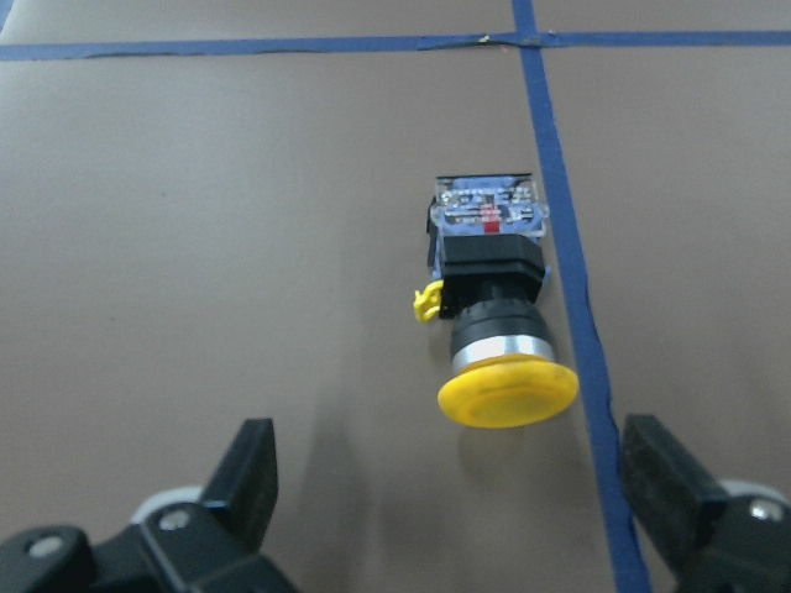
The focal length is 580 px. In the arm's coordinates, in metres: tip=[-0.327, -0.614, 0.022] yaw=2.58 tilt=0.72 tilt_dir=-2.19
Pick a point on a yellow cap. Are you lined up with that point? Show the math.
Yellow cap: pixel (514, 389)
Where the gripper would land if lowered vertically: (442, 451)
Offset right in the picture ≈ 0.017 m
Offset up in the picture ≈ 0.010 m
Picture right, in the arm's axes = (cos(yaw), sin(yaw)) = (cos(2.58), sin(2.58)) = (-0.846, 0.533)
Picture up, in the arm's axes = (-sin(yaw), cos(yaw)) = (-0.533, -0.846)
Move = offset right × picture right + offset up × picture up = 0.017 × (-0.846, 0.533) + 0.010 × (-0.533, -0.846) = (-0.020, 0.001) m
Goal = tip + move = (-0.327, -0.614) + (-0.020, 0.001) = (-0.347, -0.613) m
Length of the move = √((-0.020)² + 0.001²) = 0.02002 m
Lined up (within 0.02 m)? 0.02002 ≥ 0.02, so no
